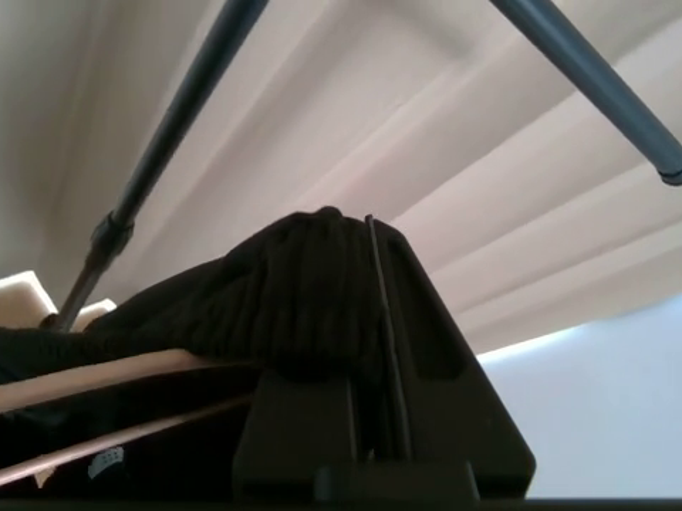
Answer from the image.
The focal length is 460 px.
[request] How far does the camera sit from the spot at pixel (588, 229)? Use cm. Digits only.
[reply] 78.4
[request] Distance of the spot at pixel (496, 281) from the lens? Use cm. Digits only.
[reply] 94.5
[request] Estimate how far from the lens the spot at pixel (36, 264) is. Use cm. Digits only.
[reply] 104.2
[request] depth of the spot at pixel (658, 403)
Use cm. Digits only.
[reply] 89.2
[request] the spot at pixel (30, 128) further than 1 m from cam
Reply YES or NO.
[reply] NO
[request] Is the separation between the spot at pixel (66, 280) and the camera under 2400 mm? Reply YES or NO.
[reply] YES
